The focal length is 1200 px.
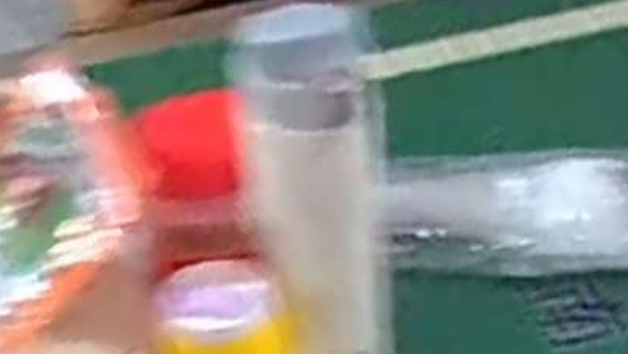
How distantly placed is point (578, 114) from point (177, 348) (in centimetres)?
84.7

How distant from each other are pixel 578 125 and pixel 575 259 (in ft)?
2.08

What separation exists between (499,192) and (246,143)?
0.733 feet

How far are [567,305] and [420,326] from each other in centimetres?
9.2

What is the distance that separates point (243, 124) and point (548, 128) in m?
0.86

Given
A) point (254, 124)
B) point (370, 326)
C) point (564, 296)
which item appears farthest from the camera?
point (564, 296)

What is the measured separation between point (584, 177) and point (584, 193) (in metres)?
0.01

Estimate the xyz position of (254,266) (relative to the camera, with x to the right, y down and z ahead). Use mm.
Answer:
(-31, 47, 631)

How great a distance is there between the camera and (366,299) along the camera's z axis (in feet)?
2.15

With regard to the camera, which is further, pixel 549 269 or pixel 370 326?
pixel 549 269

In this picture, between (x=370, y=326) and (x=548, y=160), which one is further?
(x=548, y=160)

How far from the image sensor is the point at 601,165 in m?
0.79

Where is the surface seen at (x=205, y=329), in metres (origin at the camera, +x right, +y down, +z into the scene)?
(-0.054, 0.076, 0.598)

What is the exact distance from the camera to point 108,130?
2.070ft

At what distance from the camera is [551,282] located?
747 millimetres

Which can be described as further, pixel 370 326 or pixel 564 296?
pixel 564 296

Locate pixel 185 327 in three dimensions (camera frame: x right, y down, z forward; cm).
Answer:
(-6.4, 7.5, 59.8)

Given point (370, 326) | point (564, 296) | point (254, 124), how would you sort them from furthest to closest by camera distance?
point (564, 296)
point (370, 326)
point (254, 124)

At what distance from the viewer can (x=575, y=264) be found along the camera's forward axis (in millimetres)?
744

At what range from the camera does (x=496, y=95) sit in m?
1.45

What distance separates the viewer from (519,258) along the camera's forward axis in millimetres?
755

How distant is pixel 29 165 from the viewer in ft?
2.21

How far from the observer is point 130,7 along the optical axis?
1315 millimetres
